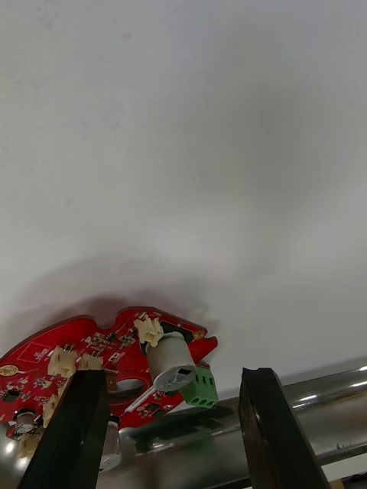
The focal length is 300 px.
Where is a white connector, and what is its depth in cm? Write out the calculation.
Position in the image: (148, 330)
Edges: (143, 318), (156, 345)
Apparent span = √((156 − 143)² + (345 − 318)²) = 30 px
Real span ≈ 1.0 cm
Distance = focal length × real span / apparent span = 300 × 1.0 / 30 = 10.0 cm
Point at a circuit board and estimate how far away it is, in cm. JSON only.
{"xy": [23, 376], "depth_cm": 10.5}
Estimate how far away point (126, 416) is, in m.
0.142
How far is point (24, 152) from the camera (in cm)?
8.5
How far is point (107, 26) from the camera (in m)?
0.076
